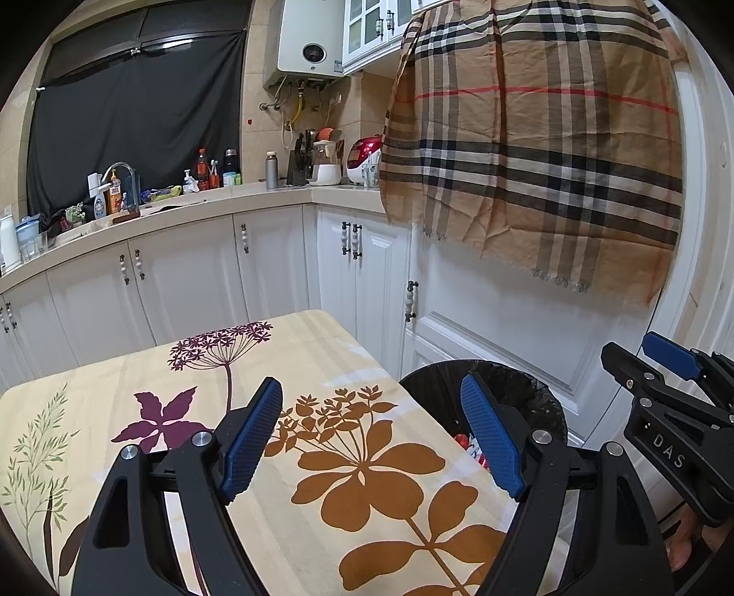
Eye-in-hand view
Between the bench at (x=137, y=380) and the spot at pixel (x=230, y=159), what's closest to the camera?

bench at (x=137, y=380)

If you measured from the camera, how much farther would the spot at pixel (x=523, y=226) be than the spot at pixel (x=508, y=448)? [millimeters] Digits only.

335

quick check: the spot at pixel (x=446, y=134) or the spot at pixel (x=482, y=300) closer to cam?

spot at pixel (x=446, y=134)

Is the spot at pixel (x=592, y=298) nearer the camera than the spot at pixel (x=309, y=212), or is it the reverse?

spot at pixel (x=592, y=298)

